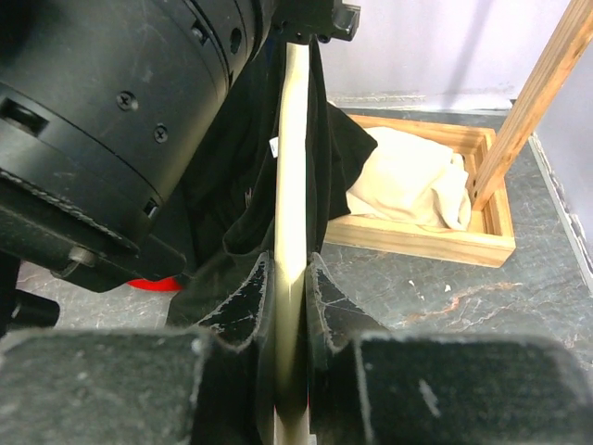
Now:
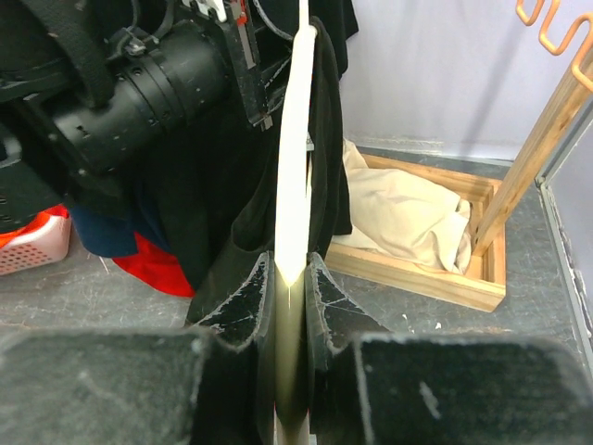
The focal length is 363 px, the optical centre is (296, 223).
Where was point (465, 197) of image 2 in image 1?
[457, 151]
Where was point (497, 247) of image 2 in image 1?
[499, 198]
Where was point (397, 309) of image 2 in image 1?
[403, 275]
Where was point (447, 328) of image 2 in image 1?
[457, 290]
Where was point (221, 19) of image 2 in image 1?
out of view
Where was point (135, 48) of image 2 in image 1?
out of view
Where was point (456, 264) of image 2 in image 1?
[459, 221]
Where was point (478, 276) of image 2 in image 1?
[482, 231]
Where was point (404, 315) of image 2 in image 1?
[411, 281]
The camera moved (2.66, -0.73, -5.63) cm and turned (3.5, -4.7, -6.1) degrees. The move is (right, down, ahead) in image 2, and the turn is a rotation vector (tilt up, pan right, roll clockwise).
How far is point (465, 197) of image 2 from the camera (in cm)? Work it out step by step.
In image 1: (457, 151)
Lens distortion: small
Corrected for the turn = (457, 151) rotated by (-3.5, 4.7, 6.1) degrees = (498, 191)
Disparity in x = 498 − 465 = 33 px
Pixels from centre = 498 − 296 = 202 px
Depth = (focal length × move right − pixels from centre × move ahead) ÷ disparity = (363 × 2.66 − 202 × (-5.63)) ÷ 33 = (965.58 − (-1137.26)) ÷ 33 = 2102.84 ÷ 33 = 63.7 cm
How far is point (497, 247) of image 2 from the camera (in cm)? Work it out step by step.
In image 1: (499, 198)
Lens distortion: small
Corrected for the turn = (499, 198) rotated by (-3.5, 4.7, 6.1) degrees = (540, 244)
Disparity in x = 540 − 497 = 43 px
Pixels from centre = 540 − 296 = 244 px
Depth = (focal length × move right − pixels from centre × move ahead) ÷ disparity = (363 × 2.66 − 244 × (-5.63)) ÷ 43 = (965.58 − (-1373.72)) ÷ 43 = 2339.3 ÷ 43 = 54.4 cm
